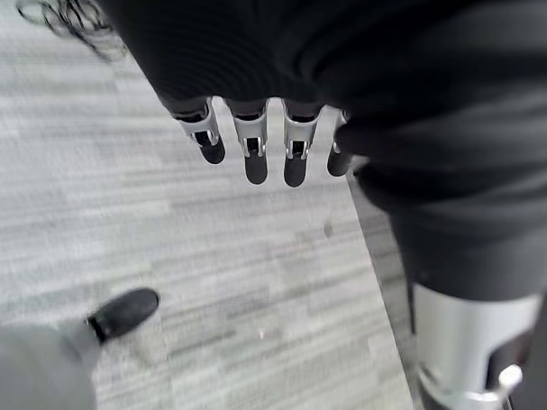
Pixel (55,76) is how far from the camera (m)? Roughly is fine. Around 0.60 meters.
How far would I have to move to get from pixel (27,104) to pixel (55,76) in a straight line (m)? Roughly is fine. Around 0.08 meters.
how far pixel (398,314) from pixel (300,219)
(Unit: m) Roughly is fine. Around 0.38 meters.
